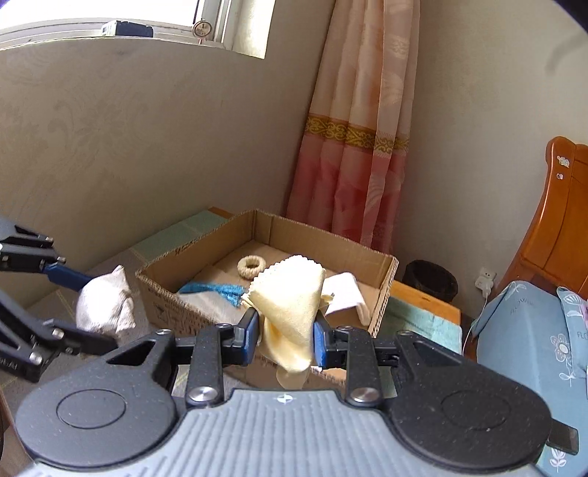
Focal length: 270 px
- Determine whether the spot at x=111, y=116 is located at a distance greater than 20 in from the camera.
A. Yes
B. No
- B
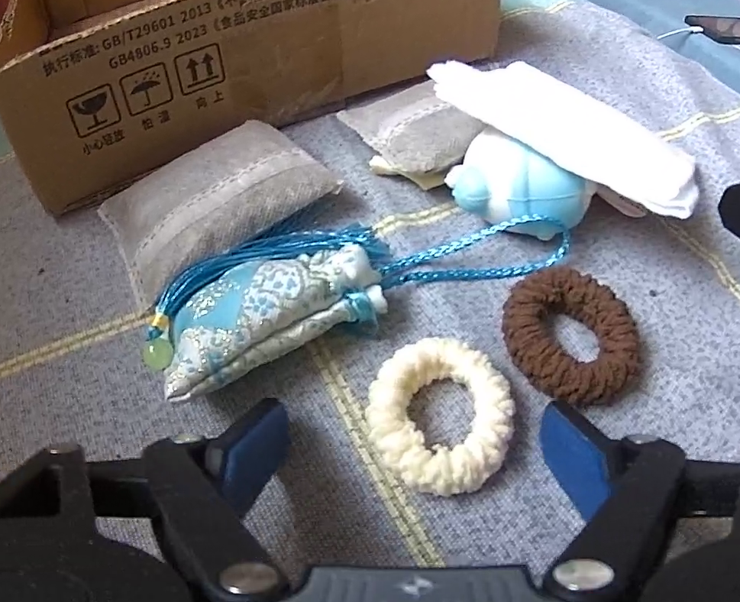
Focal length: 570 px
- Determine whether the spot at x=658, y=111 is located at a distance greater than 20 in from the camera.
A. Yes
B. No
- B
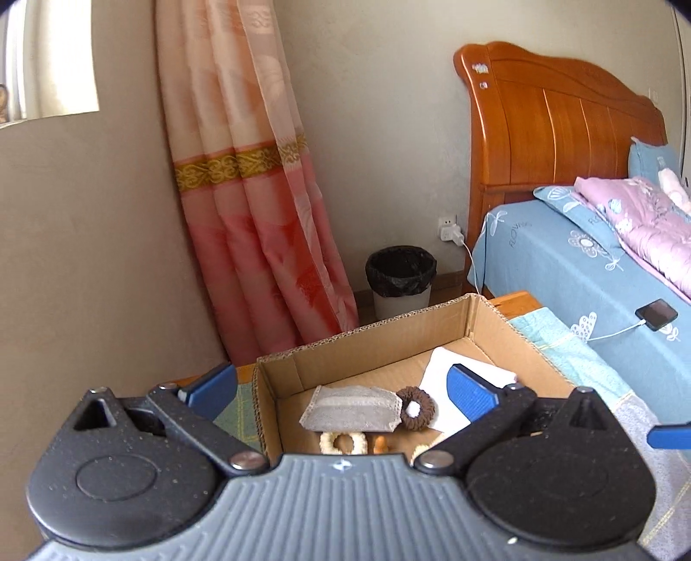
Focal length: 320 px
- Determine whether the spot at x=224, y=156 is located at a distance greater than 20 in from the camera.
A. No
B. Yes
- B
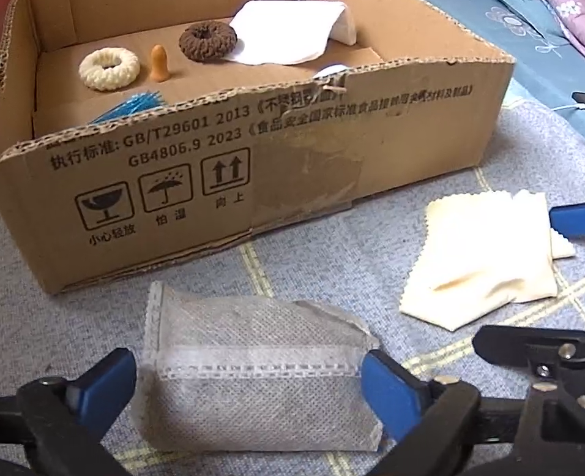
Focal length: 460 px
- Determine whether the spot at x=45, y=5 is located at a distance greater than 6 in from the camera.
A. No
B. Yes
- B
